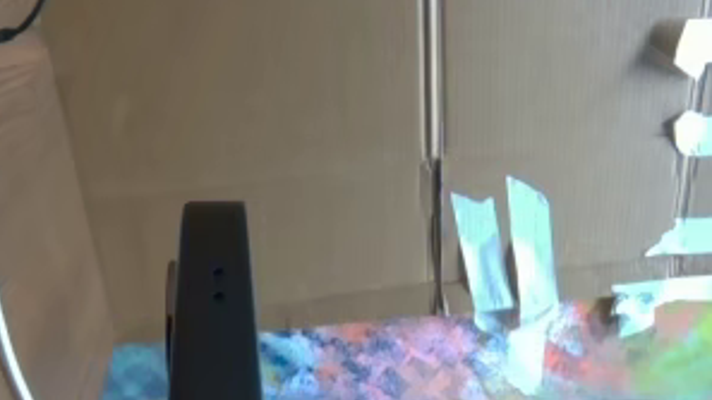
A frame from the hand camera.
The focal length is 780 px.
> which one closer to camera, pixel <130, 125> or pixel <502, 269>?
pixel <130, 125>
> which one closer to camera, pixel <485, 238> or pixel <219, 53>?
pixel <219, 53>
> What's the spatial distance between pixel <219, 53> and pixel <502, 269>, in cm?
46.7 cm
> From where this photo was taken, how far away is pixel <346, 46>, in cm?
93.6 cm
